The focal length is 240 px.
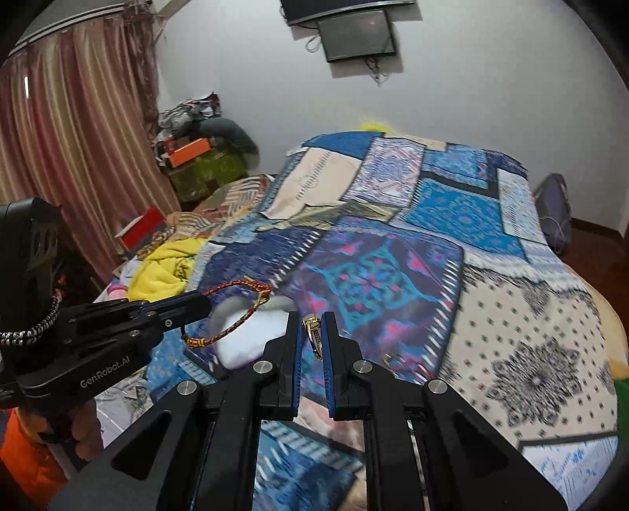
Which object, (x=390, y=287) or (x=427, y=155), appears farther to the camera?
(x=427, y=155)

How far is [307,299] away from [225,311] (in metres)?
0.098

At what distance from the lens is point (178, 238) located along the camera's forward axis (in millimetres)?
845

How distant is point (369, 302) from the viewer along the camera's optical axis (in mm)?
259

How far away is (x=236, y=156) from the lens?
5.508ft

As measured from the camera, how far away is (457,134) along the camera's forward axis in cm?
104.8

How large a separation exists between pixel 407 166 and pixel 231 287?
555mm

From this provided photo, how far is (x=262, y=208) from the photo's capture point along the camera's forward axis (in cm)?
61.7

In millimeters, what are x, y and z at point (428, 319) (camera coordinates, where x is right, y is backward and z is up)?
(127, -225, -62)

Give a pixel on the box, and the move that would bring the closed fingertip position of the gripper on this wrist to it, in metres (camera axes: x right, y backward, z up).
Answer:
[252, 334], offset (-0.055, -0.099, -0.037)

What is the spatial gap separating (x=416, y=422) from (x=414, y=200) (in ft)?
1.810

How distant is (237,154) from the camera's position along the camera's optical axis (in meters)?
1.683

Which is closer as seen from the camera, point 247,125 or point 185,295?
point 185,295

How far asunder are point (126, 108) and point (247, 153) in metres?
1.137

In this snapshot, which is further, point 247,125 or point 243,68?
point 247,125

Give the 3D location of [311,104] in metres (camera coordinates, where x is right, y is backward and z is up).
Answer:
(0.032, -1.309, 0.984)

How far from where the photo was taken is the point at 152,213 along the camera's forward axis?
1113 mm

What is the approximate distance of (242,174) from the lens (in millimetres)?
1791
